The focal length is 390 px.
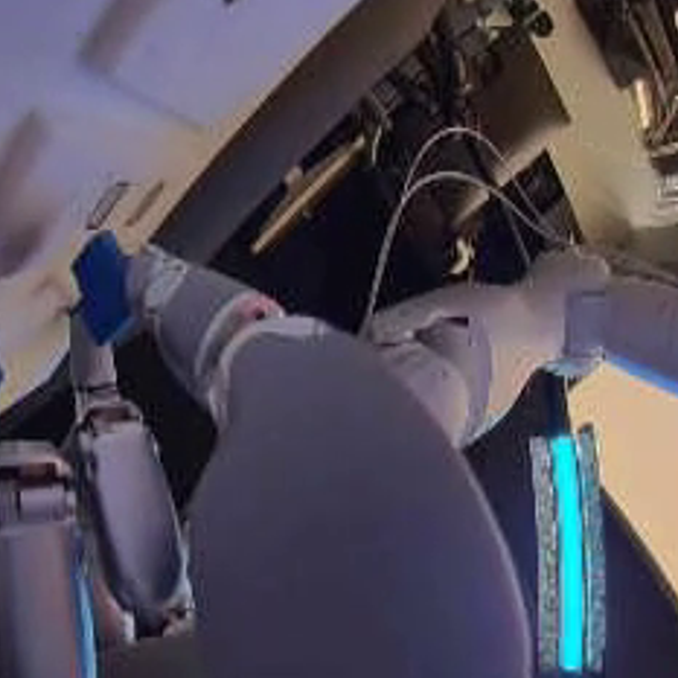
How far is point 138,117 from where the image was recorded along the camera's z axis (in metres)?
0.116

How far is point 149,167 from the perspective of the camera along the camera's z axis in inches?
5.96

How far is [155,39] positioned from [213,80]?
5.2 cm

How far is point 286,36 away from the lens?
0.162m

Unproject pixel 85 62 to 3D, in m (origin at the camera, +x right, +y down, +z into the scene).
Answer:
(-0.059, -0.061, 0.078)

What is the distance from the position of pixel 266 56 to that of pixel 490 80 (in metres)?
1.478

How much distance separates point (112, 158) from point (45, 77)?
5.1 cm

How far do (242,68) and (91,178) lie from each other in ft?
0.247

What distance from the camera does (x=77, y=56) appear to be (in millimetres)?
74

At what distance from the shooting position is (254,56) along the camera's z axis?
0.501 ft

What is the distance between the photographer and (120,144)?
0.117 metres

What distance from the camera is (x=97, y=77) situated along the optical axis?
85 mm

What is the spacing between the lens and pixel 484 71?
1.358 metres

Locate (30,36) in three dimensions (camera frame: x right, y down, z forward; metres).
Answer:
(-0.059, -0.056, 0.057)

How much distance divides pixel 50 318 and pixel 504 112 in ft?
4.934

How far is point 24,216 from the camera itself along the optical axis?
94 millimetres

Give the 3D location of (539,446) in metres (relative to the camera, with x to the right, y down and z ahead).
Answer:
(0.386, 0.145, 0.709)

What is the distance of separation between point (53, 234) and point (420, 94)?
0.688m
